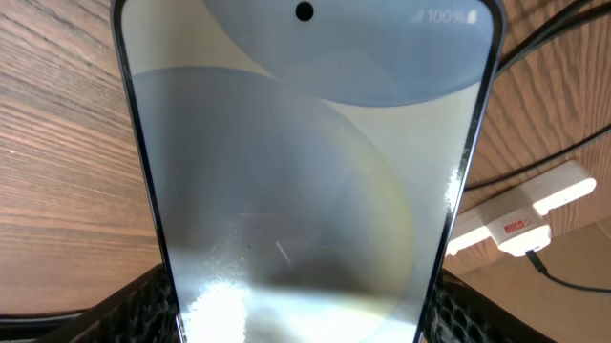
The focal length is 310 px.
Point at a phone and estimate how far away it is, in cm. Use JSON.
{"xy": [306, 101], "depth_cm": 6.5}
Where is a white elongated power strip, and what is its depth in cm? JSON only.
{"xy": [565, 184], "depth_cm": 30.2}
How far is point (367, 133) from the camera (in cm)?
6.8
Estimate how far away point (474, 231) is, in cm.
34.1
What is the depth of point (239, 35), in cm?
6.0
